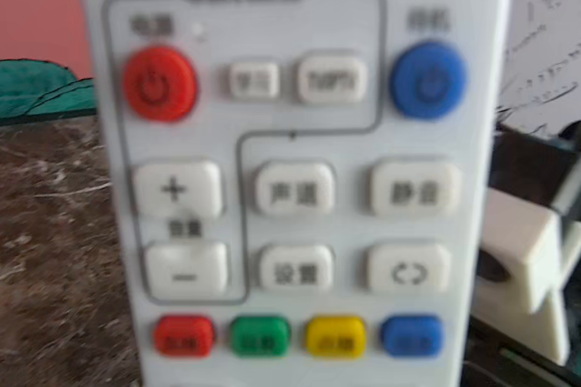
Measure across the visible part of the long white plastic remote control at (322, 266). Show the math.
Real size ~ 4.7 cm
Edges: (125, 268), (474, 266)
Apparent size = sqrt((474 - 125)**2 + (268 - 266)**2) = 349 px
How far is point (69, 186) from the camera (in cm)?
55.0
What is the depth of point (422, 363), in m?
0.062
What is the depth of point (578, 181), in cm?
13.2
